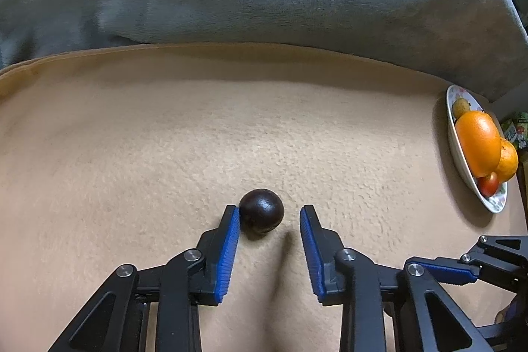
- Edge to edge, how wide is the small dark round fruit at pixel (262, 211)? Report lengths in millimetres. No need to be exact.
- Something like 22 millimeters.
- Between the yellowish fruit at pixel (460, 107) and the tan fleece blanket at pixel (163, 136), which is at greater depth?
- The yellowish fruit.
